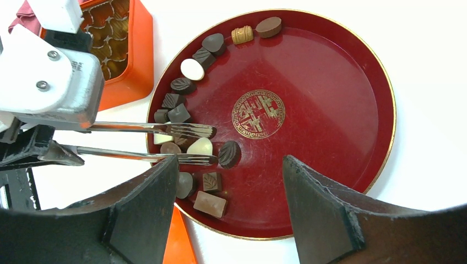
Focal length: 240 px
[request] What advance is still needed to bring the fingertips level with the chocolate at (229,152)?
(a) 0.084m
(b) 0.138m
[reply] (a) 0.084m
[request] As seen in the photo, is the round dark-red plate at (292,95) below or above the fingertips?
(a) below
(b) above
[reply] (b) above
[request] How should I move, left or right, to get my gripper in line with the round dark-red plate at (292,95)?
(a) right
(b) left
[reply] (a) right
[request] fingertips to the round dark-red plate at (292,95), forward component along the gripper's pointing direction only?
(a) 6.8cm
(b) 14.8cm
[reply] (b) 14.8cm
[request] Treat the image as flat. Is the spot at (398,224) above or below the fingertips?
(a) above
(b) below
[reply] (b) below
